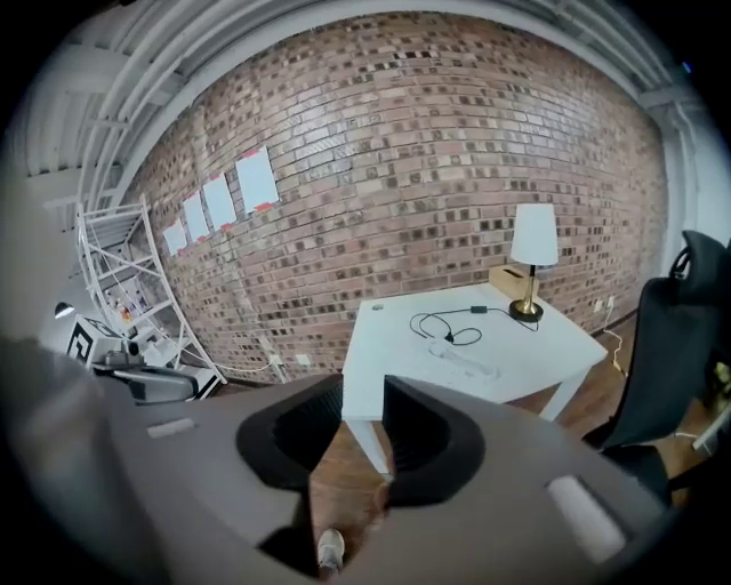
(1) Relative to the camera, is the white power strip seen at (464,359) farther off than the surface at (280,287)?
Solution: no
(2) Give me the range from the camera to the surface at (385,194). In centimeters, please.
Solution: 69.1 cm from the camera.
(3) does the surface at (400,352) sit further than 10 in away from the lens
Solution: yes
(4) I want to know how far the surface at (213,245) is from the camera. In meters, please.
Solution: I'd say 0.866 m.
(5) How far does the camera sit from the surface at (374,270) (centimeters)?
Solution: Depth: 82.8 cm.
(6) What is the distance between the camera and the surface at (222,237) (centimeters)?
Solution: Its depth is about 84.0 cm.
